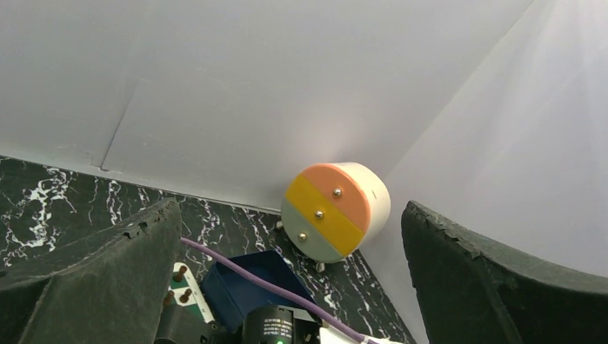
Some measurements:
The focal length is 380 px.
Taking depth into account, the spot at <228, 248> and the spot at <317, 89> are 17 inches apart.
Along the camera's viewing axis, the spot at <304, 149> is 40 inches out.
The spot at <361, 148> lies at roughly 43 inches from the camera.
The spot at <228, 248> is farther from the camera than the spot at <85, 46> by 7 inches.
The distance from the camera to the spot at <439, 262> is 4 inches.
